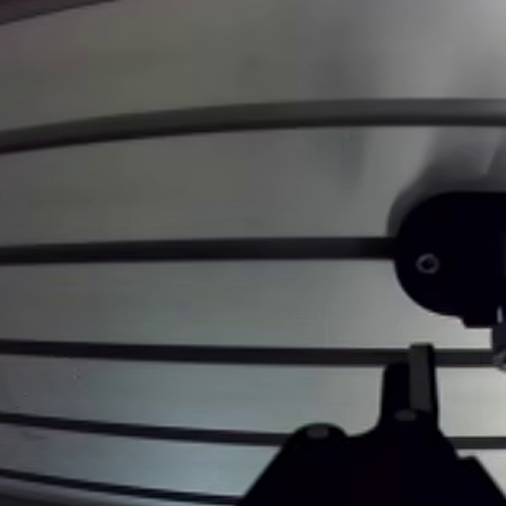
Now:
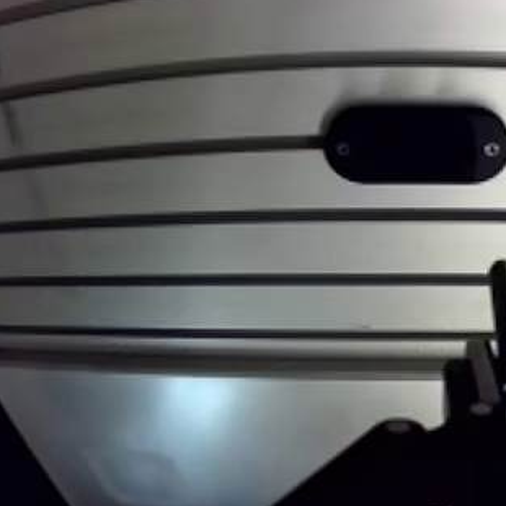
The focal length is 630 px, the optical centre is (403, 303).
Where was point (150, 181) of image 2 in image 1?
[123, 298]
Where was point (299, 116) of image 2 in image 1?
[356, 206]
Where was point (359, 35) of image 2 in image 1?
[462, 74]
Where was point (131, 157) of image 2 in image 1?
[93, 260]
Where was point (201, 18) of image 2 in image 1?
[197, 40]
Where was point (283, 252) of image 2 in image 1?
[323, 406]
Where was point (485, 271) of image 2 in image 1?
out of view
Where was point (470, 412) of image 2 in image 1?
on the gripper
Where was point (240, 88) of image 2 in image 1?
[260, 159]
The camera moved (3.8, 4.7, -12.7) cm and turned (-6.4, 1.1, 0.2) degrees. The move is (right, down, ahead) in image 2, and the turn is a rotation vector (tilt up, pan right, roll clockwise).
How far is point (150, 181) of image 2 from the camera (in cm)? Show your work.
Same point in image 1: (123, 298)
Lens distortion: too large to triangulate
Depth by eye: about 36.3 cm
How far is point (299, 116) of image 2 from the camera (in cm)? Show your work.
Same point in image 1: (356, 206)
Lens distortion: too large to triangulate
Depth by eye: about 33.8 cm
